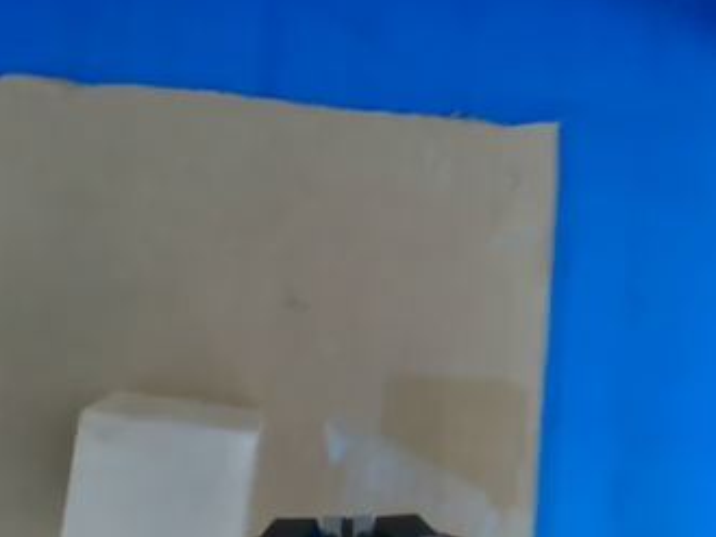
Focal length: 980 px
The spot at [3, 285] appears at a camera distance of 391 millimeters.
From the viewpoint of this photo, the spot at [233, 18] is 402 millimeters away.
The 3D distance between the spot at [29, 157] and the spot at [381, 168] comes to 141 millimeters.
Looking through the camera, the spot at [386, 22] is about 406 millimeters away.
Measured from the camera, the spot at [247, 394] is 395 millimeters away.
